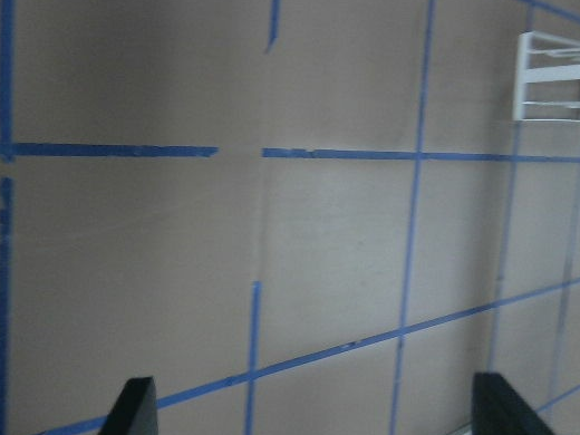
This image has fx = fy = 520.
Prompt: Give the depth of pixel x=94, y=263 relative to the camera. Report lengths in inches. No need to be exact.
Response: 17 in

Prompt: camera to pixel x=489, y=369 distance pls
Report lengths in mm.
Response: 894 mm

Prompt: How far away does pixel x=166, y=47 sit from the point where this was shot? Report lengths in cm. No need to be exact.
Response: 46 cm

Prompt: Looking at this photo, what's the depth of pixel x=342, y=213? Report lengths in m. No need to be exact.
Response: 0.62 m

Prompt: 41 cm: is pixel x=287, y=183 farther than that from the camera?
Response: yes

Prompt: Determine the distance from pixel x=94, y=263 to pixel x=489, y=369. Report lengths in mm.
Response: 713 mm

